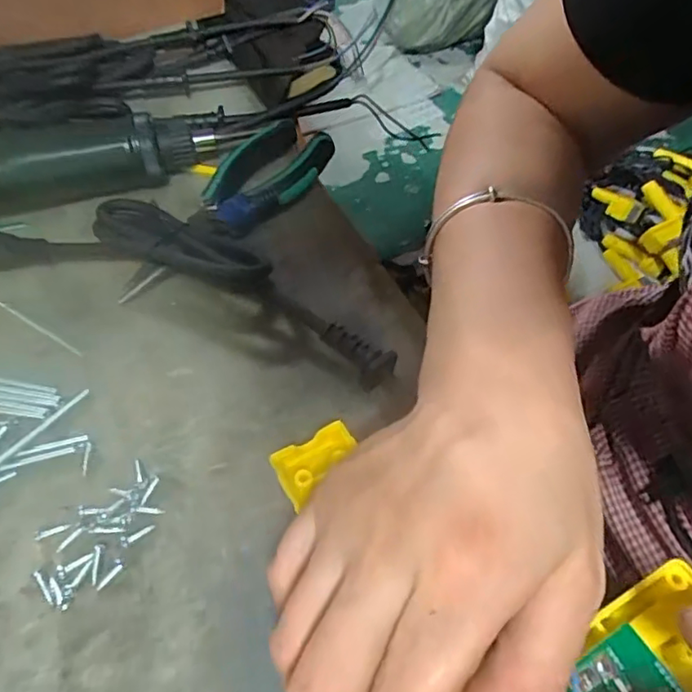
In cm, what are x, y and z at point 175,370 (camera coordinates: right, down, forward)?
(-8.5, 1.2, 27.8)

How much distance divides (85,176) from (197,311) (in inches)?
4.71

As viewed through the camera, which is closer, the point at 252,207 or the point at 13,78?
the point at 252,207

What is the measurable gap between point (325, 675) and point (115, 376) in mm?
183

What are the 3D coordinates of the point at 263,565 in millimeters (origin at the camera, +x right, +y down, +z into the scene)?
(-32, 85, 222)

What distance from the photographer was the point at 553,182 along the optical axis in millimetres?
271

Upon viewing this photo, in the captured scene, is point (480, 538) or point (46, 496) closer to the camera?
point (480, 538)

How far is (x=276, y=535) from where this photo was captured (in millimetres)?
229

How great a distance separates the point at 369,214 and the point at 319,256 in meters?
1.295

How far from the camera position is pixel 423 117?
1893mm

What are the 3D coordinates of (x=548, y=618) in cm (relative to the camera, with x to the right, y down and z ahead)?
(5.5, 7.4, 15.9)

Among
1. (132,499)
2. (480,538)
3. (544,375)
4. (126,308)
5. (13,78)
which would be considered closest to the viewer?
(480,538)

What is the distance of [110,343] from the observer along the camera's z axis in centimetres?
28.8

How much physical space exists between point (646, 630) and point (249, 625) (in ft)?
0.450

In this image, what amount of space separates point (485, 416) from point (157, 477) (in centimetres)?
13.9

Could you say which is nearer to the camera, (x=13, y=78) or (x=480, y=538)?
(x=480, y=538)

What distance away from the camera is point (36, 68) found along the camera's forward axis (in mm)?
385

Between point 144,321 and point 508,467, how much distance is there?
0.206 m

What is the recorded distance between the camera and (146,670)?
0.657 feet

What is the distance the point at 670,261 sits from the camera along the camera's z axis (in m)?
1.293

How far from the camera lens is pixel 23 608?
212mm

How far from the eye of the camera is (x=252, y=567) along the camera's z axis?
221 millimetres

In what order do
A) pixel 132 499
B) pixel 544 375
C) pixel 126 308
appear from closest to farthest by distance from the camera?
pixel 544 375 → pixel 132 499 → pixel 126 308
